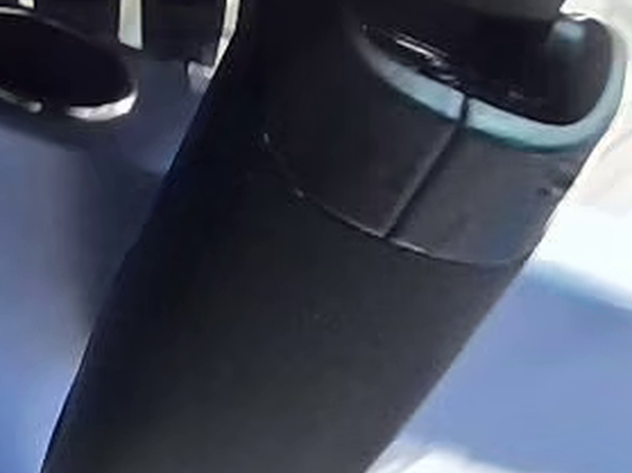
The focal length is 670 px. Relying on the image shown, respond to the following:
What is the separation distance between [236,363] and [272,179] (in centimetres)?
1.9

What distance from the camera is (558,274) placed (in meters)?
0.139

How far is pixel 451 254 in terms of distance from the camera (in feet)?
0.177

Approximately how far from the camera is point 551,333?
0.147m

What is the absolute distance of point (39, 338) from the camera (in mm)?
112

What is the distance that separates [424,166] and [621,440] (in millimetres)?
148

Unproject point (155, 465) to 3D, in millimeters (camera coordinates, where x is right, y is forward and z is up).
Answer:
(-16, 69, -23)

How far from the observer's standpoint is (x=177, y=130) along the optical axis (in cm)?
9.8

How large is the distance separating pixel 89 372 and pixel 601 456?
0.141m

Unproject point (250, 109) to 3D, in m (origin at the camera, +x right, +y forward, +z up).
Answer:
(-0.005, 0.050, 0.010)

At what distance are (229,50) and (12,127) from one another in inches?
1.81

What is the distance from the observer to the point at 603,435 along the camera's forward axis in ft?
0.561

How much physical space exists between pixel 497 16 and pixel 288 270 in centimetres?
2.4

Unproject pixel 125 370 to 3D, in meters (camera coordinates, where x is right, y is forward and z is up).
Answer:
(-0.018, 0.064, -0.013)

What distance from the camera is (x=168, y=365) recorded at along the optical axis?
0.061m

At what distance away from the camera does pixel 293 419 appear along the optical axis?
0.217ft

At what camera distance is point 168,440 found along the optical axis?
0.066m
